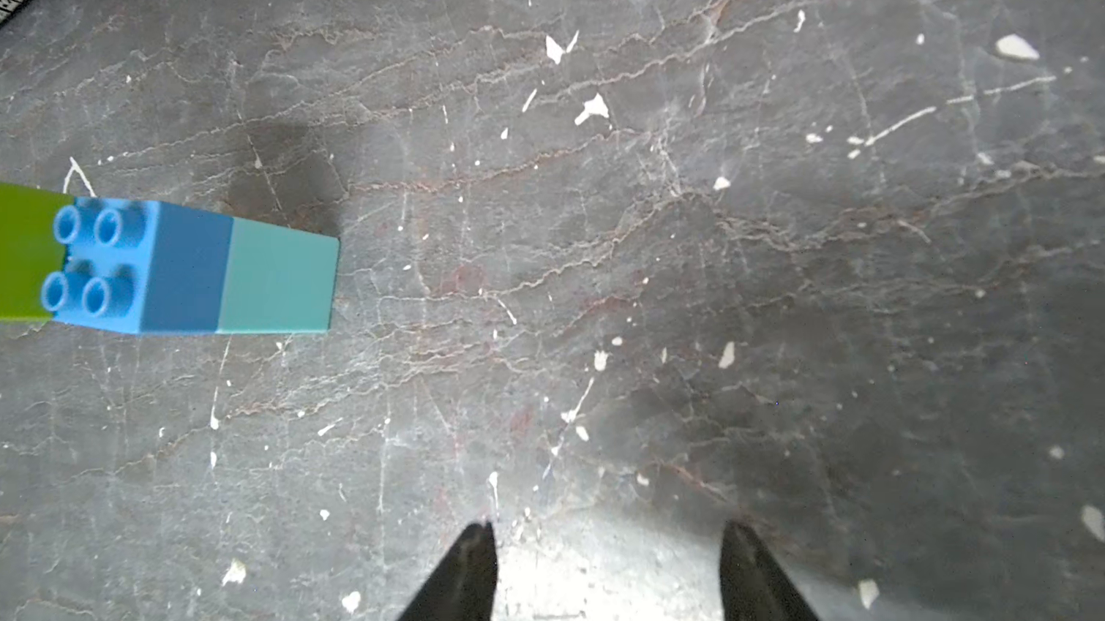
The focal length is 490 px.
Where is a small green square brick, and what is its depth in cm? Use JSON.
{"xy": [280, 278], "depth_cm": 15.5}
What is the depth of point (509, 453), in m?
0.149
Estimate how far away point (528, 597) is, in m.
0.143
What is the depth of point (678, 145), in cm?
14.4
